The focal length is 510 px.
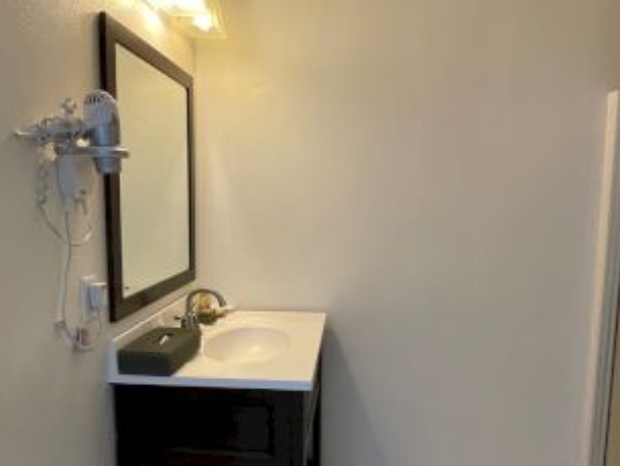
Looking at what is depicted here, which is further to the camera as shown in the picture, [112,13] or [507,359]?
[507,359]

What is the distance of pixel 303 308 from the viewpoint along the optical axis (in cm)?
227

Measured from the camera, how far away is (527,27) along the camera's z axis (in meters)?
2.12

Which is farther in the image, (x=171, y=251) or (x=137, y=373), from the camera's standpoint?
(x=171, y=251)

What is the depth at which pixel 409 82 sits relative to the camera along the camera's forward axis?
7.11ft

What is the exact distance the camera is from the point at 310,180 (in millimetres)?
2225

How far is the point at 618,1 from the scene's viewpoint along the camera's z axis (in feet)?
6.85

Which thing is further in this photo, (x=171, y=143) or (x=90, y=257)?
(x=171, y=143)

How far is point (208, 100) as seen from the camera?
224 cm

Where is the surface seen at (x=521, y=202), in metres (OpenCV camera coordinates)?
(0.89, -0.12, 2.16)

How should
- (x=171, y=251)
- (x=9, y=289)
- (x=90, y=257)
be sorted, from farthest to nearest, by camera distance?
(x=171, y=251)
(x=90, y=257)
(x=9, y=289)

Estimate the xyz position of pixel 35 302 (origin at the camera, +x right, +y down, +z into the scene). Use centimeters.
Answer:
(-59, 15, 108)

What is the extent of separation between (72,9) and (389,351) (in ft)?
5.65

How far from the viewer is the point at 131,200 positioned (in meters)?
1.53

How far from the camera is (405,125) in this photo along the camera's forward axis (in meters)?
2.18

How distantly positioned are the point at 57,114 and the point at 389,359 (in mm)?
1647

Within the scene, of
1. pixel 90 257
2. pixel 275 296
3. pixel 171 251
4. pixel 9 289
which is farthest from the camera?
pixel 275 296

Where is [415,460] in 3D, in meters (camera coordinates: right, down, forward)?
(0.48, 1.04, 2.26)

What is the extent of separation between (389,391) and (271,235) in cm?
88

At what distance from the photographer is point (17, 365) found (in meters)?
1.02

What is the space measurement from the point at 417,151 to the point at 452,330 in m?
0.79

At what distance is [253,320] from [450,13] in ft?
4.90

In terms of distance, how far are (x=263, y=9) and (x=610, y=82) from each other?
4.75 ft
